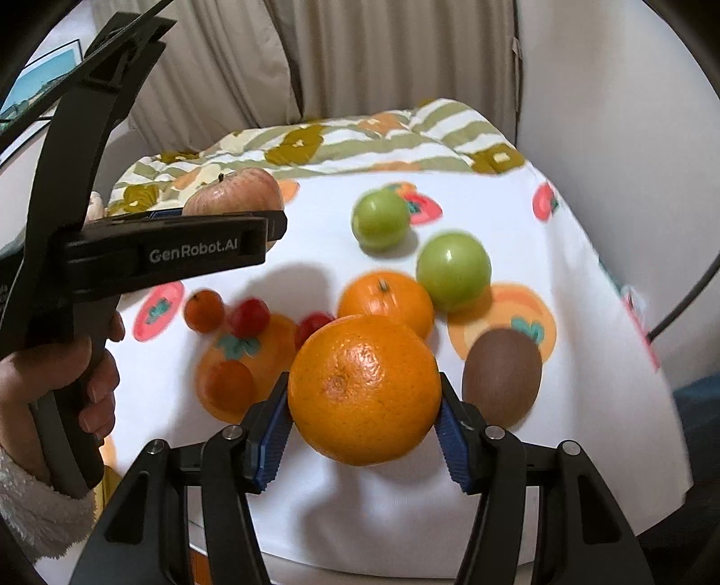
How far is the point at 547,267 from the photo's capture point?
0.207m

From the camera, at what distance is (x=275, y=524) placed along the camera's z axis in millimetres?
123

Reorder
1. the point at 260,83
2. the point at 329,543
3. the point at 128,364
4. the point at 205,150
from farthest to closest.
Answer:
the point at 205,150 → the point at 260,83 → the point at 128,364 → the point at 329,543

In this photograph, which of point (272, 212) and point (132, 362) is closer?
point (272, 212)

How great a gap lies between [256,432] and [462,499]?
12.4 cm

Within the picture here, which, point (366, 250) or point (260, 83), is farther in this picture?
point (260, 83)

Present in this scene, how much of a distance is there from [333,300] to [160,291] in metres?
0.219

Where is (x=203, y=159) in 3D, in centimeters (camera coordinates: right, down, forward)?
(-80.9, -76.1, 110.6)

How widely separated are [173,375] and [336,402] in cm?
19.4

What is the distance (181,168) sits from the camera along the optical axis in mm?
1044

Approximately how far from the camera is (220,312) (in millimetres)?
213

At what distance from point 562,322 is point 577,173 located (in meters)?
0.853

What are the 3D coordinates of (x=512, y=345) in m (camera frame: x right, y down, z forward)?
(0.086, 0.021, 0.138)

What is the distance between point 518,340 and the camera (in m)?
0.140

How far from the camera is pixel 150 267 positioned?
0.226 ft

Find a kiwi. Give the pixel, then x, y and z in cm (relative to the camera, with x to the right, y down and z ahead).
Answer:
[502, 374], at (7.5, 3.5, 13.0)

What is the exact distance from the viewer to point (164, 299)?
0.255m

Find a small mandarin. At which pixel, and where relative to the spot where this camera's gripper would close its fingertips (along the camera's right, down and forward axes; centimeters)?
(204, 311), offset (-13.0, -3.4, 7.2)

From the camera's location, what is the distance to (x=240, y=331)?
19.5 cm
